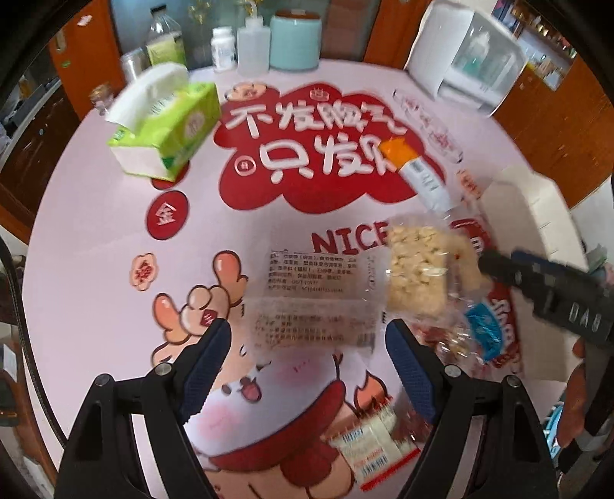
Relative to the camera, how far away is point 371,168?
0.933ft

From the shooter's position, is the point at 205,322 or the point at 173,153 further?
the point at 173,153

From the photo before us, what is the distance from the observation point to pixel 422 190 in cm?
27.0

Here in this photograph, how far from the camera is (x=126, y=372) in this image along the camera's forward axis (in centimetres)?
16.3

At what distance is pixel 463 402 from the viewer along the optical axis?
0.187 feet

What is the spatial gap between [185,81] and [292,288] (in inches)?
11.86

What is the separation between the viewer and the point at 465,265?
0.215 metres

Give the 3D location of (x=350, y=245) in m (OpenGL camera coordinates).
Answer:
(0.047, 0.015, -0.239)

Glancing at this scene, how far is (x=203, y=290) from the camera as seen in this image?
0.205 m

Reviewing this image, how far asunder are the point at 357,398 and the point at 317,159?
27.1 cm

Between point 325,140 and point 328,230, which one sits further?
point 325,140

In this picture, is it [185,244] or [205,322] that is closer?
[205,322]

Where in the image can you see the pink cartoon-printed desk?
[96, 238]

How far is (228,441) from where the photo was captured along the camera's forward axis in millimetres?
157

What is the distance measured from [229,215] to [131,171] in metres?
0.165

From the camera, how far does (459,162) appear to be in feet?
1.081

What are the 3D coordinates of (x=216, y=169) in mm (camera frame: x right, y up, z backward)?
(-107, 109, -255)

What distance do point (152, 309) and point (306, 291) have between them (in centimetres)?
15.2
